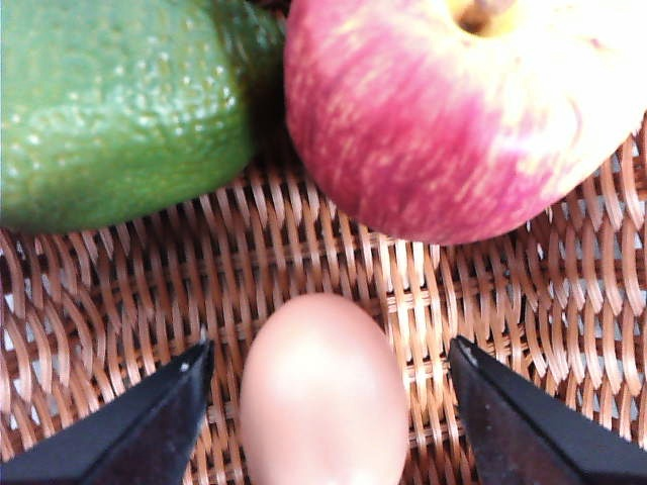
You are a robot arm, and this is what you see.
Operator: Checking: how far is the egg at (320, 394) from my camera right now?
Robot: 10 cm
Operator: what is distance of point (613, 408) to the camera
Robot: 12 cm
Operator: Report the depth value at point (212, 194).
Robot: 14 cm
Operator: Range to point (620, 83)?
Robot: 7 cm
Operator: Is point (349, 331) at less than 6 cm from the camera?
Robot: nope
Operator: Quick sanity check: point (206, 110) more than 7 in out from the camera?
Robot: nope
